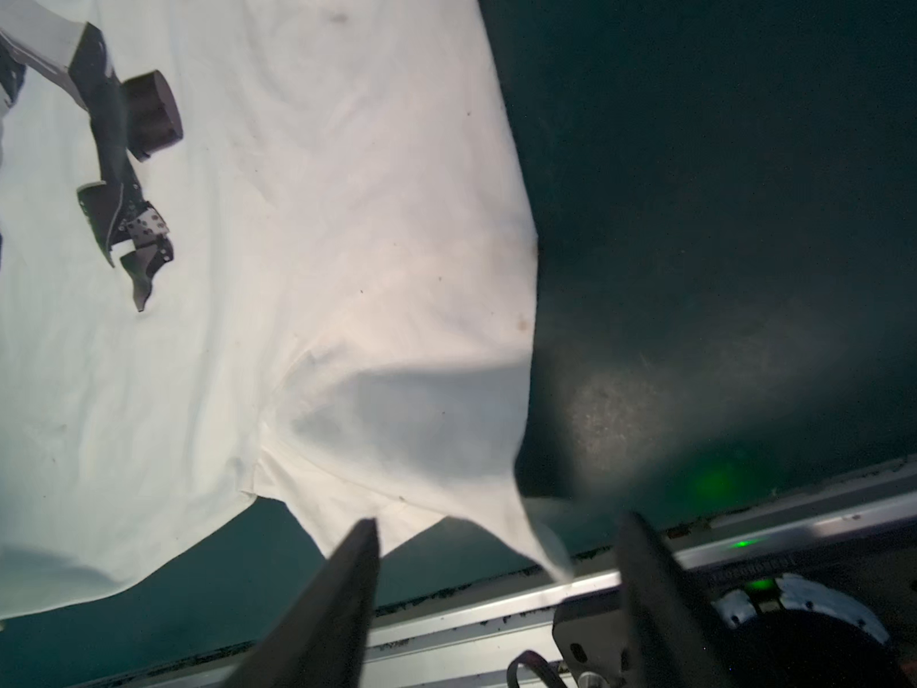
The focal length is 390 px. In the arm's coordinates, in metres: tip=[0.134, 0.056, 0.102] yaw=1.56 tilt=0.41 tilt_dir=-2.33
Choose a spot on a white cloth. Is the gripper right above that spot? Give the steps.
White cloth: pixel (315, 374)
Spot straight below the gripper: (538, 401)
Error right in the picture ≈ -0.120 m
Error up in the picture ≈ 0.003 m
Picture right, in the arm's axes = (cos(yaw), sin(yaw)) = (cos(1.56), sin(1.56)) = (0.011, 1.000)
Picture up, in the arm's axes = (-sin(yaw), cos(yaw)) = (-1.000, 0.011)
Move = error right · picture right + error up · picture up = -0.120 · (0.011, 1.000) + 0.003 · (-1.000, 0.011) = (-0.004, -0.120) m
Goal = tip + move = (0.134, 0.056) + (-0.004, -0.120) = (0.130, -0.064) m
Distance to move = √((-0.004)² + (-0.120)²) = 0.120 m
Lined up (within 0.02 m)? 0.120 ≥ 0.02, so no
